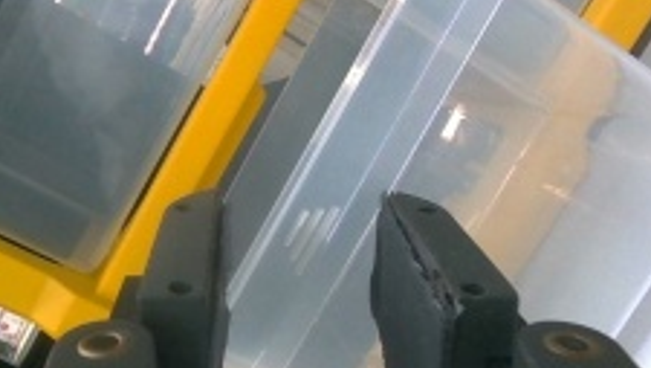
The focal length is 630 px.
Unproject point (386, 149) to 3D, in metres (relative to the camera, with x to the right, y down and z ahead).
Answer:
(0.008, -0.005, 0.090)

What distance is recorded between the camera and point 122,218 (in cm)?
19.0

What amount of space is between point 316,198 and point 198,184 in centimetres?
10.4

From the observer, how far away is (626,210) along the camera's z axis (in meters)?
0.12

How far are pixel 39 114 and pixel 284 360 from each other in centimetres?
12.9

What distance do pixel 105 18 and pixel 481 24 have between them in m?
0.13

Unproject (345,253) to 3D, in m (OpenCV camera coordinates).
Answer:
(0.003, 0.010, 0.091)

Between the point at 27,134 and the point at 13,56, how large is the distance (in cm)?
2.3

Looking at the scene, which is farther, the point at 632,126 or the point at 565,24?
the point at 632,126

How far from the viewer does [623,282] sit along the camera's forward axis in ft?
0.39

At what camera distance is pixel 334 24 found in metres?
0.19

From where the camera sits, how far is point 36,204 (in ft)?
0.60

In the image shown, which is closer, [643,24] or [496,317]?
[496,317]

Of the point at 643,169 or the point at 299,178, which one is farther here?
the point at 643,169

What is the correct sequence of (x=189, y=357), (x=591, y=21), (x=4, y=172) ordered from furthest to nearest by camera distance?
(x=591, y=21) → (x=4, y=172) → (x=189, y=357)

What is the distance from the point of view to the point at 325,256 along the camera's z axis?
9.1cm

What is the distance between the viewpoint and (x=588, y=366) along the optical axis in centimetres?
6.8

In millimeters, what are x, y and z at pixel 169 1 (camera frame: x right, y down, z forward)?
(-46, -54, 183)

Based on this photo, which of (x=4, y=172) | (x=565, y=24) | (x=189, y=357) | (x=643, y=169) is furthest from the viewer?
(x=4, y=172)

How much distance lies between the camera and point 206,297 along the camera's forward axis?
2.87 inches

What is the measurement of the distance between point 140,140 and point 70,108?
2.3 centimetres

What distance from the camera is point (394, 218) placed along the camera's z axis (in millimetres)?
94

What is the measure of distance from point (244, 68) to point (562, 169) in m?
0.09
